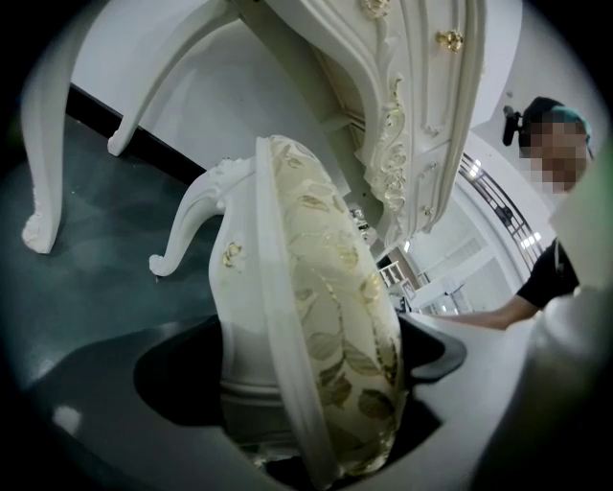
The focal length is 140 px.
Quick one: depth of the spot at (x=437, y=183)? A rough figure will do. The scene depth at the spot at (x=437, y=183) is 28 cm.
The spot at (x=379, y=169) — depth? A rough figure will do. In this image, the depth of the spot at (x=379, y=169) is roughly 21 cm.
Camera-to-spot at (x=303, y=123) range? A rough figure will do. The scene depth at the spot at (x=303, y=123) is 42 cm.
